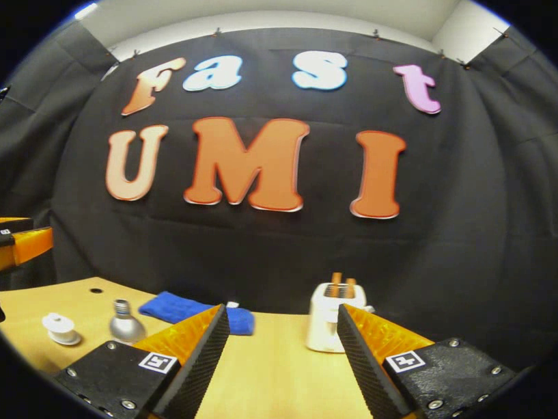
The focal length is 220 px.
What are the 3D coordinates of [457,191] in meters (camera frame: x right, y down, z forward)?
(0.633, -0.076, 0.589)

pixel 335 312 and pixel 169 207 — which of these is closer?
pixel 335 312

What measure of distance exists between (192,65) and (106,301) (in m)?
1.019

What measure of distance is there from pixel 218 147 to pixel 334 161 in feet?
1.141

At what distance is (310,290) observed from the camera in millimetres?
619

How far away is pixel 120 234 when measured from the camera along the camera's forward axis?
617 mm

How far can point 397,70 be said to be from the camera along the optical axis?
61.1 cm

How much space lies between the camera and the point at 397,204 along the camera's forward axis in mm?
619

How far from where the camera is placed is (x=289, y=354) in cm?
40.6

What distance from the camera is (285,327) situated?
21.26 inches

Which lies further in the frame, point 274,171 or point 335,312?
point 274,171

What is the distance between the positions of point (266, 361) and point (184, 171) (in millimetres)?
623

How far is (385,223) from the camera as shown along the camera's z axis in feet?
2.038

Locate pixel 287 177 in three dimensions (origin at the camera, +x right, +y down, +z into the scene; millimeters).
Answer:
(23, -103, 614)

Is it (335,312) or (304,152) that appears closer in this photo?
(335,312)

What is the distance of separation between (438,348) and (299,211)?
0.563 meters

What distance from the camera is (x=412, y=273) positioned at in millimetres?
628
